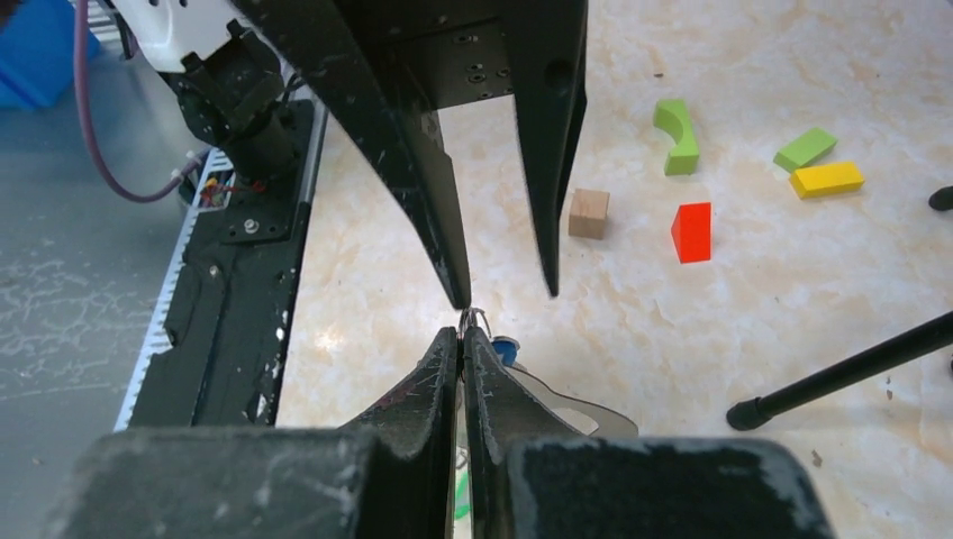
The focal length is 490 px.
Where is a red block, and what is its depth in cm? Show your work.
Location: (692, 218)
Edge pixels: (691, 204), (691, 262)
Size in pixels = 262 - 204 = 58 px
Real size ~ 4.8 cm
Depth = focal length * real size / size in pixels = 490 * 4.8 / 58 = 40.6 cm
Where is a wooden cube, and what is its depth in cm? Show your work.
Location: (590, 201)
Edge pixels: (585, 237), (591, 190)
Size in pixels = sqrt((591 - 585)**2 + (237 - 190)**2) = 47 px
Real size ~ 4.0 cm
Depth = focal length * real size / size in pixels = 490 * 4.0 / 47 = 41.7 cm
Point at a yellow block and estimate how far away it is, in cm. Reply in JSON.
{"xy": [832, 179], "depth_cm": 41.6}
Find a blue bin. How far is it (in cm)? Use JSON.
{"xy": [37, 33], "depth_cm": 59.5}
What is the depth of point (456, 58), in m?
0.15
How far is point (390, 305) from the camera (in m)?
0.42
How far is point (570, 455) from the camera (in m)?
0.03
